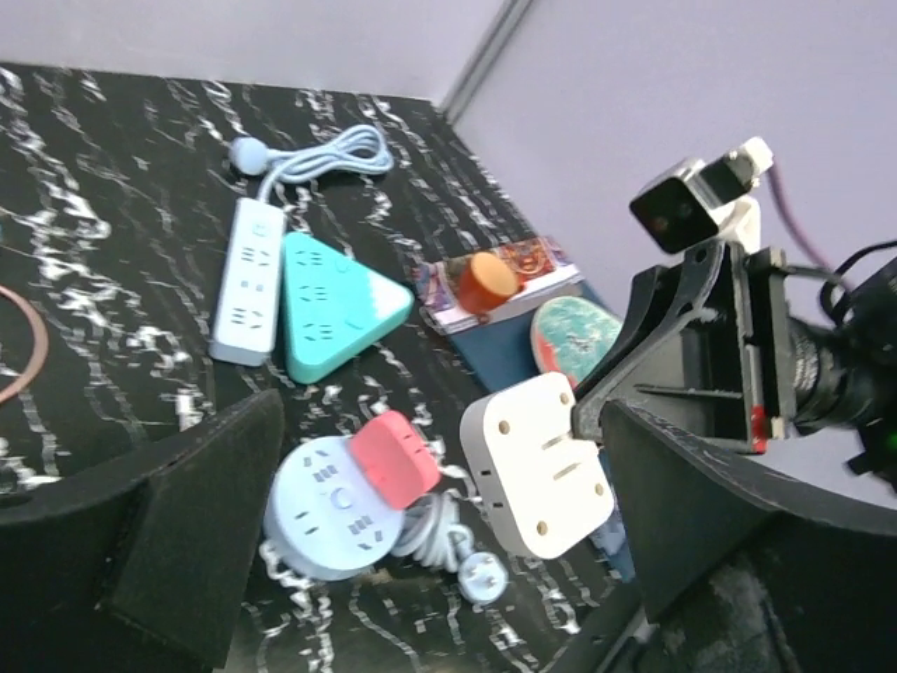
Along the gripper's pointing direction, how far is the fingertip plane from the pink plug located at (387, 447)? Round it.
0.11 meters

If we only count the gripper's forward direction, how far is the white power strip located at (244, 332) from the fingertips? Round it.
0.21 meters

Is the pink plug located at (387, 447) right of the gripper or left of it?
left

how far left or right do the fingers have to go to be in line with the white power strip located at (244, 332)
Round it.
0.16 meters left

